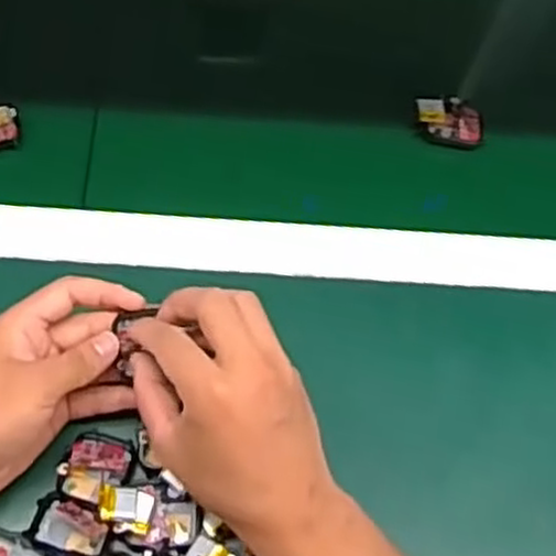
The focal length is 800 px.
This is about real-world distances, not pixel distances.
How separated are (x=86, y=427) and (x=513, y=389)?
265mm

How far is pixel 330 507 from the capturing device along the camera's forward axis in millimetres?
409

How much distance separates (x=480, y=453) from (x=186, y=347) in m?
0.207

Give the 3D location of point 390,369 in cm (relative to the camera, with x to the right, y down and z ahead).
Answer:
(6.8, 5.5, 52.1)

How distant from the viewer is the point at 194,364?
0.392 m

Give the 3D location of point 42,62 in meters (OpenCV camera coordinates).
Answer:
(-0.241, -0.220, 0.784)

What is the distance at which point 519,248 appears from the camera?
59.1 cm

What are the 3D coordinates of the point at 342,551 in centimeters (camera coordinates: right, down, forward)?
(2.9, 12.8, 40.0)

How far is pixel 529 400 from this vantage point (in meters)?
0.529

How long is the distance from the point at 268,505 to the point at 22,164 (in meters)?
0.304

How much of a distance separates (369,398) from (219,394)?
15.7 centimetres

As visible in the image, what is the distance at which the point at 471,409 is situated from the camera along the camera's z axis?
1.704ft

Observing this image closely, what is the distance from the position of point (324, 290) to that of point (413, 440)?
107mm

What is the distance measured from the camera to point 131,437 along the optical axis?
0.473 metres

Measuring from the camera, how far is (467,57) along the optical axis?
3.207 ft

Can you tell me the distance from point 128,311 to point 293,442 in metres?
0.121

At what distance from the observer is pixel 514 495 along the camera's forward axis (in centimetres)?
49.8

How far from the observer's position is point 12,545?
0.436 m
